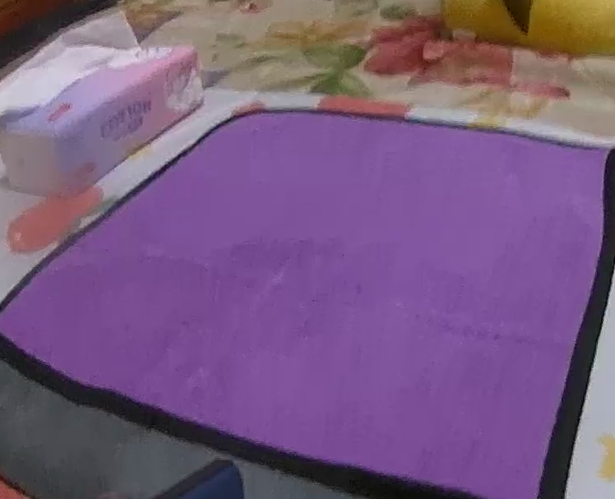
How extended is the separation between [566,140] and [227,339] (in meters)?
0.255

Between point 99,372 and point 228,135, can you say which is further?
point 228,135

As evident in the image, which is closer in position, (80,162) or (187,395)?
(187,395)

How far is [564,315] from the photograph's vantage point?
244mm

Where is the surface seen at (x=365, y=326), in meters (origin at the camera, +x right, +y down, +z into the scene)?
(0.025, 0.033, 0.258)

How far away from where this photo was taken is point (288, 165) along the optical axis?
1.277 feet

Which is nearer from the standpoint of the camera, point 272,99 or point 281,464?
point 281,464

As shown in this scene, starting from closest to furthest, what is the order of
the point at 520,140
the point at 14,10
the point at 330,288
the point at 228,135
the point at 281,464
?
the point at 281,464 < the point at 330,288 < the point at 520,140 < the point at 228,135 < the point at 14,10

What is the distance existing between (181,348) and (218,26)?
2.108ft

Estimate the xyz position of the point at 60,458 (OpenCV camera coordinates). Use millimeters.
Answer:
(-98, 75, 211)

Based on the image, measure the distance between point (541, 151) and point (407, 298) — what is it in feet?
0.539

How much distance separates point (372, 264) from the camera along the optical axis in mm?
292

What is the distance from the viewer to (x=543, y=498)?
17.7 centimetres

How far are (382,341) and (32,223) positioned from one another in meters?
0.277

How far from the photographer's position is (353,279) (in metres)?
0.285

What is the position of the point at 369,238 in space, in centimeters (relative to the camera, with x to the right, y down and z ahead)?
(3.1, -0.5, 31.0)

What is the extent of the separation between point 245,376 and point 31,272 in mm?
170

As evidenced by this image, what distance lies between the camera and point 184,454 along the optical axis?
0.681 feet

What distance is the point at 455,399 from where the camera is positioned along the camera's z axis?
8.61 inches

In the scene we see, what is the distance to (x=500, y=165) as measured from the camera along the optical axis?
353mm

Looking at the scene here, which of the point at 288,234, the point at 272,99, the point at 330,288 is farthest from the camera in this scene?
the point at 272,99

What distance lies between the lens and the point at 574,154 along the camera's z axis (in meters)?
0.356

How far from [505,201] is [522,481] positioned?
17.7 cm
